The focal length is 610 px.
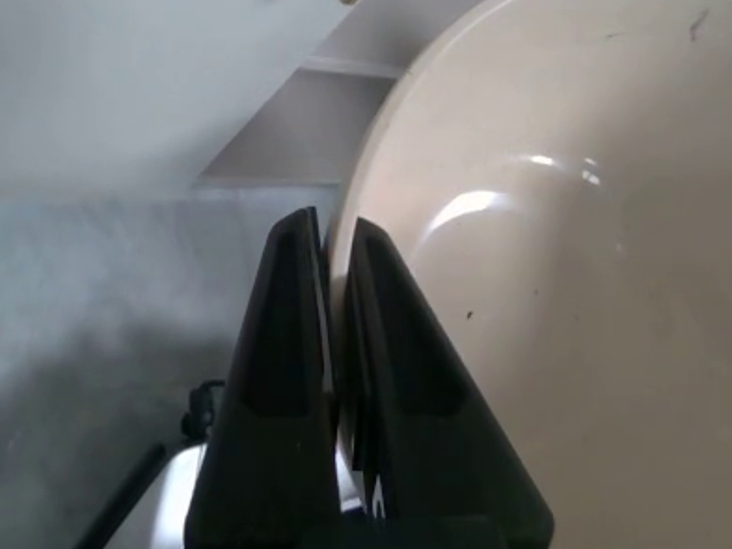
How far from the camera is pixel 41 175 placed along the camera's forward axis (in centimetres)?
53.1

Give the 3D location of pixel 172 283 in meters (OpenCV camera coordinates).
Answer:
(-0.257, 0.012, 0.780)

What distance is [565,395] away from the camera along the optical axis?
0.169 metres

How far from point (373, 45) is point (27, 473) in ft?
1.959

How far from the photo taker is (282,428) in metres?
0.072

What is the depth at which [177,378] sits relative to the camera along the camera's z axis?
0.765 m

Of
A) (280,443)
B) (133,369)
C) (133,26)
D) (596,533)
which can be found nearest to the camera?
(280,443)

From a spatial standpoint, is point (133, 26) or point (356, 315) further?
point (133, 26)

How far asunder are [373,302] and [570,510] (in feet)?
0.317

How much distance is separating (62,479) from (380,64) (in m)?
0.581

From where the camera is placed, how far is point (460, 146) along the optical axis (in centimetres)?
15.1

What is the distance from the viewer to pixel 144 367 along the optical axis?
2.439 feet

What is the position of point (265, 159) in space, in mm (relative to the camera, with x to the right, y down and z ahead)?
(-126, -146, 747)

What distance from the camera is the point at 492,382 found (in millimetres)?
166

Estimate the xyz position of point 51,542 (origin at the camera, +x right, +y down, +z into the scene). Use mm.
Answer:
(-361, 310, 655)

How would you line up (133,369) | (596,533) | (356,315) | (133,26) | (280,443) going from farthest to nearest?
1. (133,369)
2. (133,26)
3. (596,533)
4. (356,315)
5. (280,443)

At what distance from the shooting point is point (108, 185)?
0.604m

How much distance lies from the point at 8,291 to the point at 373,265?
713 millimetres

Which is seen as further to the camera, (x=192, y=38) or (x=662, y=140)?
(x=192, y=38)

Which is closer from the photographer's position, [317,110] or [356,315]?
[356,315]

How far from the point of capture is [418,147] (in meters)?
0.141

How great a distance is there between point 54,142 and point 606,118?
1.462ft
